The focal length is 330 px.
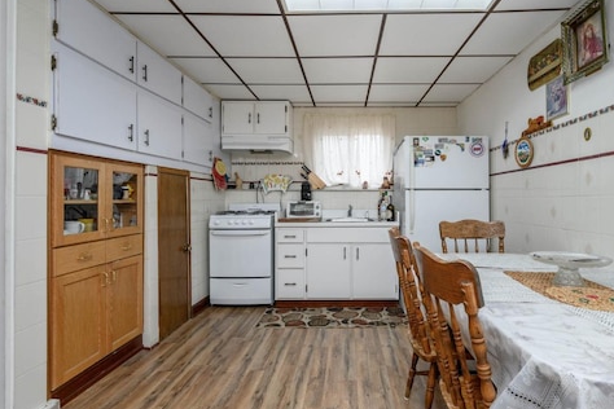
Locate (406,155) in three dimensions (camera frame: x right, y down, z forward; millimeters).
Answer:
(1011, -491, 3239)

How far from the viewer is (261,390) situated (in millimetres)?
2151

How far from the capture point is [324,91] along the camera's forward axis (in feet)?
12.1

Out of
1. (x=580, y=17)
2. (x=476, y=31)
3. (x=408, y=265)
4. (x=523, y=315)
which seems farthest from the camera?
(x=476, y=31)

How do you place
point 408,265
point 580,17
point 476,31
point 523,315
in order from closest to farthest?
point 523,315, point 408,265, point 580,17, point 476,31

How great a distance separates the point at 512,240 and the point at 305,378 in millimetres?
2043

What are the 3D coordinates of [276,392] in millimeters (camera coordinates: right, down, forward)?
(-166, 1144, 2107)

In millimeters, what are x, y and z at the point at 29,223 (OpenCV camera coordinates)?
(-1371, 89, 1870)

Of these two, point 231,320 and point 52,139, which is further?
point 231,320

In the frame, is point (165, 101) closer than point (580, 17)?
No

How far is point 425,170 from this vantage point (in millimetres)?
3179

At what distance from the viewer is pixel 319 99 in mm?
3987

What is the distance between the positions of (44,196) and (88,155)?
403 millimetres

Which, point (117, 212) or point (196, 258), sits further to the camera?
point (196, 258)

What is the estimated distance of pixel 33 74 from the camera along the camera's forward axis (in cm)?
185

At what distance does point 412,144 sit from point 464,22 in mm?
1240

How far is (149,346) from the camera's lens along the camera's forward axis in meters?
2.89

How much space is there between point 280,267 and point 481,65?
285 centimetres

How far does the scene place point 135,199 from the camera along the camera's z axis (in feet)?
9.15

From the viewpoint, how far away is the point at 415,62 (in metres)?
2.83

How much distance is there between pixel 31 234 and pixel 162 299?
1347mm

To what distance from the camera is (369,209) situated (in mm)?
4278

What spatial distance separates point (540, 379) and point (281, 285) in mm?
3134
